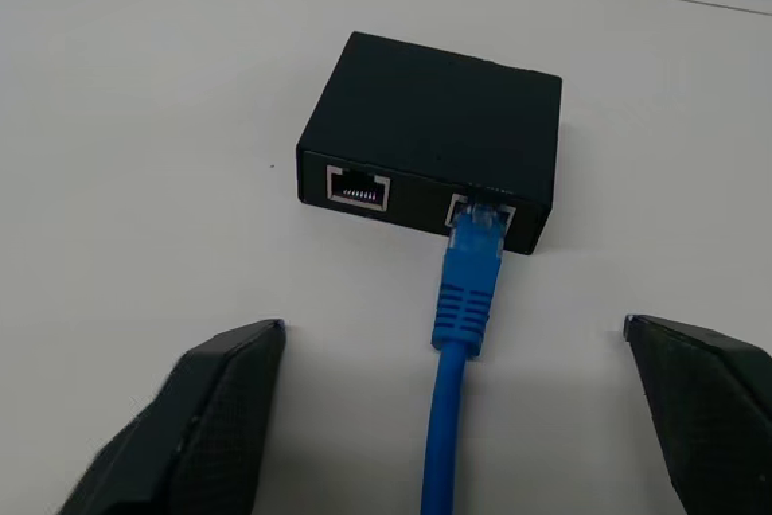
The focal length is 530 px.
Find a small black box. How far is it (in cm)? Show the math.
Location: (418, 129)
Edges: (313, 112), (554, 168)
Apparent span = sqrt((554 - 313)^2 + (168 - 112)^2) = 247 px
Real span ≈ 5.4 cm
Distance from the camera = focal length * real span / apparent span = 530 * 5.4 / 247 = 11.6 cm
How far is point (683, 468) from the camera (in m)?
0.08
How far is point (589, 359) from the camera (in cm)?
11.3
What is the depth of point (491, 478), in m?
0.10
